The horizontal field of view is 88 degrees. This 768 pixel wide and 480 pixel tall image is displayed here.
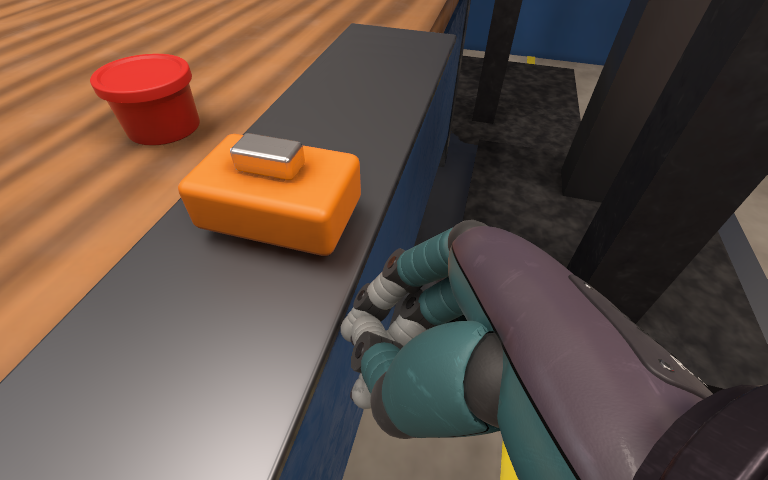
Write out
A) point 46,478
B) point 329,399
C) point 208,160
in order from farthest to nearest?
point 329,399 > point 208,160 > point 46,478

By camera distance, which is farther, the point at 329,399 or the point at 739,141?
the point at 739,141

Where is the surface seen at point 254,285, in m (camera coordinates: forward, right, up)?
(0.222, -0.072, -0.025)

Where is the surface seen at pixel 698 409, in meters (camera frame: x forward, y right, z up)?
(0.063, 0.050, -0.027)

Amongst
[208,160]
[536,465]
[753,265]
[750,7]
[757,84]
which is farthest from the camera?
[753,265]

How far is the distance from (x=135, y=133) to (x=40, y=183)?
7.5 cm

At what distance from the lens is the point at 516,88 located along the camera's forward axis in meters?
2.111

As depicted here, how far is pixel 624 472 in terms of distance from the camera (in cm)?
6.2

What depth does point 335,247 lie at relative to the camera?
242 millimetres

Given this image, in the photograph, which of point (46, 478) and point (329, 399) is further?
point (329, 399)

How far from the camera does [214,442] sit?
0.542 ft

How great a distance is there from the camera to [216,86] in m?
0.409

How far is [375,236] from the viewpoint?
0.832ft

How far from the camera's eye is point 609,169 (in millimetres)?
1275

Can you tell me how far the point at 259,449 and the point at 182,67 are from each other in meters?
0.299

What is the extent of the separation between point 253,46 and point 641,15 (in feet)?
3.243

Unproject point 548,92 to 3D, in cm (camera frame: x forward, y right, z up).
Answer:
(208.4, 86.6, 77.6)

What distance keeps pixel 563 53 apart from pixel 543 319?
2.952m

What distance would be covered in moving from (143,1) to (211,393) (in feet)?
2.178

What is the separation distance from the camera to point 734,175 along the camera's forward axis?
2.268 ft

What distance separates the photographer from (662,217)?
78.5 cm

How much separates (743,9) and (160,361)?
823 millimetres

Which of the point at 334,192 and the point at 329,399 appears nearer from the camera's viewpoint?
the point at 334,192
